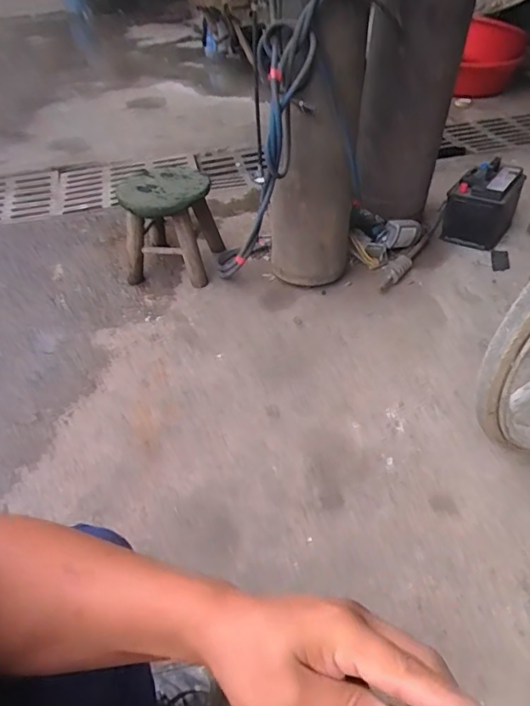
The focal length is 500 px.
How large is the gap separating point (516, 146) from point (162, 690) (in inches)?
97.27

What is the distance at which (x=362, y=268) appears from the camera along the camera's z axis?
152.0 cm

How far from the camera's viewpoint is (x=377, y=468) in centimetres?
99.2

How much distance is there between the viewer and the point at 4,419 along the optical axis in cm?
113.2

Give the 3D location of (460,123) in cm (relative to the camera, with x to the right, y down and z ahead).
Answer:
(96.2, -112.9, 245.5)

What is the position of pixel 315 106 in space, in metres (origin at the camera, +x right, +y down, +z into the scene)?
(0.113, -0.551, 1.115)

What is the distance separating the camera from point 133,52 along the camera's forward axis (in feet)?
7.915

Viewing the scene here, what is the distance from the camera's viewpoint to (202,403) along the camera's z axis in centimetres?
113.3

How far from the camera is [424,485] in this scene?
0.961 metres

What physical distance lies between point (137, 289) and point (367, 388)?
75.8 cm

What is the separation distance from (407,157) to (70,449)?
1206 millimetres

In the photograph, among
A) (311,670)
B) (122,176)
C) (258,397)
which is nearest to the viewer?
(311,670)

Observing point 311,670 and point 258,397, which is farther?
point 258,397

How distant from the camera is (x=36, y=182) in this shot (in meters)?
2.005

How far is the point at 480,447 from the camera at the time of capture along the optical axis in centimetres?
102.0

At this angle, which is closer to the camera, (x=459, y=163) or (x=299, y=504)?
(x=299, y=504)

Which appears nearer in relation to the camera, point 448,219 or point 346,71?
point 346,71

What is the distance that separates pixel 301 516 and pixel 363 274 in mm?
819

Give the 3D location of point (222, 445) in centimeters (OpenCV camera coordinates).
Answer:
(-8.9, 19.6, 106.0)

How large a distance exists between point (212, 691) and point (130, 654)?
1.557ft

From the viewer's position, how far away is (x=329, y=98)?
1.112 metres

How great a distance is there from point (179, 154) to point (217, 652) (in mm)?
2163

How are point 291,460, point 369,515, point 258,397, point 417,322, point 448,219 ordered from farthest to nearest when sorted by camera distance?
point 448,219 → point 417,322 → point 258,397 → point 291,460 → point 369,515
